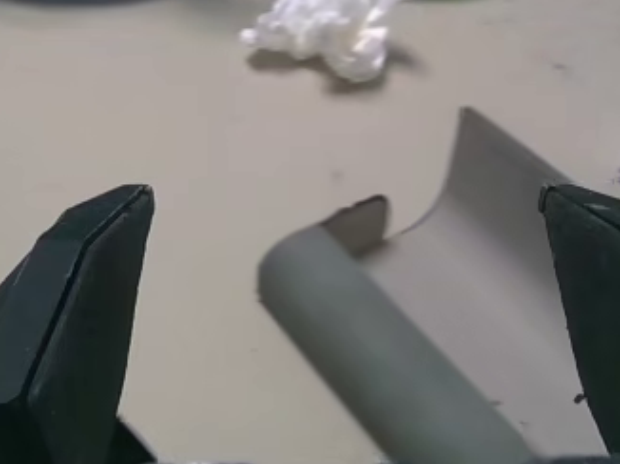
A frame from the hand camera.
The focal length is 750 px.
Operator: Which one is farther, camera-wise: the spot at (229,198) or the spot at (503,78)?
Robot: the spot at (503,78)
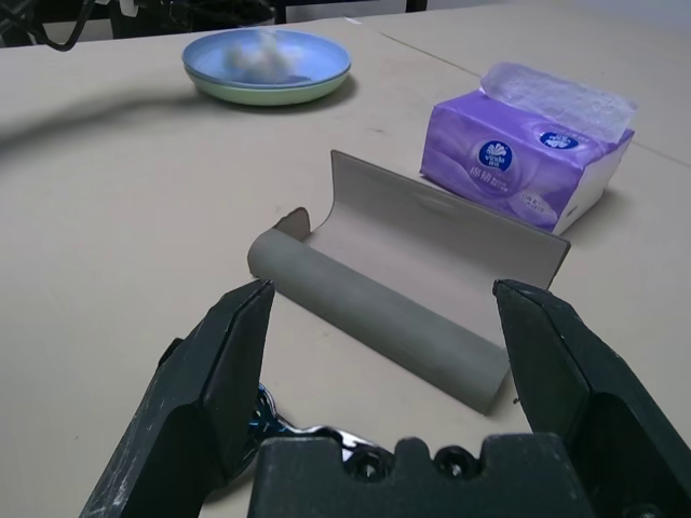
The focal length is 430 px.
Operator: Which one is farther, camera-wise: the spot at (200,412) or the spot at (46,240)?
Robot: the spot at (46,240)
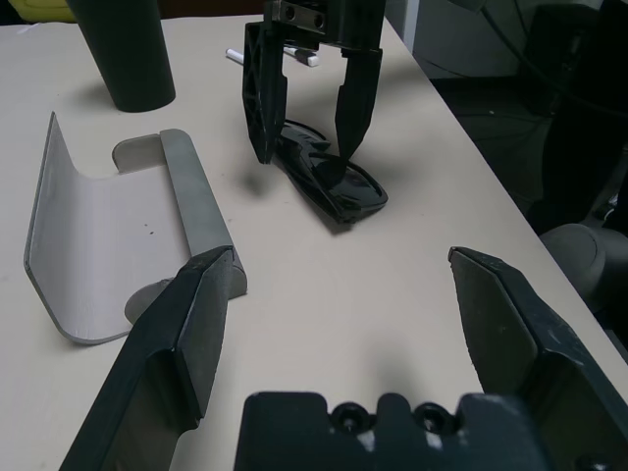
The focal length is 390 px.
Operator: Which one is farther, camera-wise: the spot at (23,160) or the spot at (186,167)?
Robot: the spot at (23,160)
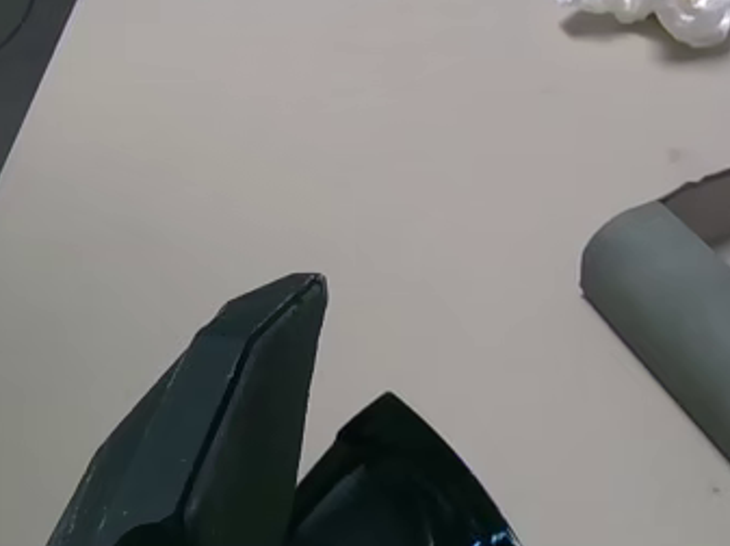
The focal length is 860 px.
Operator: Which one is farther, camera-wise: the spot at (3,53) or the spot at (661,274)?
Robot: the spot at (3,53)
